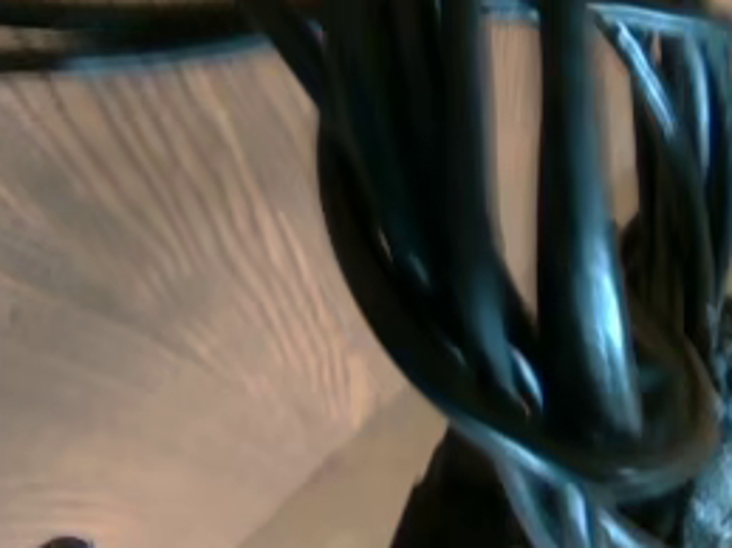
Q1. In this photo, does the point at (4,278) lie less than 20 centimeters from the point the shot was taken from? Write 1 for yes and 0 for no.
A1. 0

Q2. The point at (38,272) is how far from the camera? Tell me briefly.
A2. From where the picture was taken, the point at (38,272) is about 31.1 centimeters away.

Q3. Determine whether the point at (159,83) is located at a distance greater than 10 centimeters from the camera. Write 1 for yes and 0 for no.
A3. 1

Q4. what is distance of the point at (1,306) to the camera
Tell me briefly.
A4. The point at (1,306) is at a depth of 31.1 centimeters.

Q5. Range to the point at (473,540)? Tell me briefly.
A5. The point at (473,540) lies at roughly 21.2 centimeters from the camera.

